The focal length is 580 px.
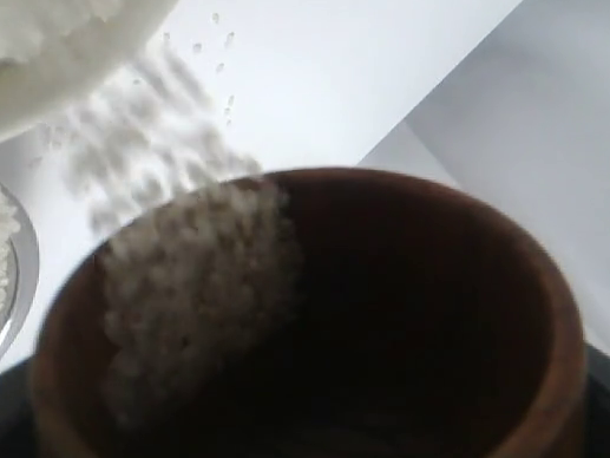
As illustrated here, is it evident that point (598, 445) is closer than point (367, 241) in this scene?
Yes

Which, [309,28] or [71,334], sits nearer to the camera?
[71,334]

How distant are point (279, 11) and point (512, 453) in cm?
24.2

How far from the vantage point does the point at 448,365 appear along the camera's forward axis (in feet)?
0.366

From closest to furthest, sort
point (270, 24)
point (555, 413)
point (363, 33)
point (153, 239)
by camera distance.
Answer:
point (555, 413) → point (153, 239) → point (270, 24) → point (363, 33)

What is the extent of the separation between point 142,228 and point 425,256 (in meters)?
0.052

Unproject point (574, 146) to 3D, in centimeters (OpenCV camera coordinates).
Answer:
(24.1, -7.3, 52.0)

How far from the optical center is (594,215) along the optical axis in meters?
0.501

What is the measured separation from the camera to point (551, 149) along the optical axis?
525 mm

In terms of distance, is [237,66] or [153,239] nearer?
[153,239]

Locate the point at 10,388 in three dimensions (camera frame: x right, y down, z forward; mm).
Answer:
(-41, 22, 84)

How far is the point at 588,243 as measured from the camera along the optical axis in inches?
19.52

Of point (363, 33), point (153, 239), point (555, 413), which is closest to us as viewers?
point (555, 413)

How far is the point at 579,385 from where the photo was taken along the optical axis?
72mm

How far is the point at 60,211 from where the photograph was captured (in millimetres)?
267

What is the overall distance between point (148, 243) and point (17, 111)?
0.070m

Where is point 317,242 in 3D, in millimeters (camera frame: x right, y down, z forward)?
(3, 3, 116)

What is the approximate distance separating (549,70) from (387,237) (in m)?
0.503

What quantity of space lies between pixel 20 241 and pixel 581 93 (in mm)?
490

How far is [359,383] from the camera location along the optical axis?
0.403 ft

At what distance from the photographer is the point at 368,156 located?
532 millimetres

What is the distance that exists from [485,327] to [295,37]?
224 mm

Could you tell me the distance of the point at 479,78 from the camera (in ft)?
1.840
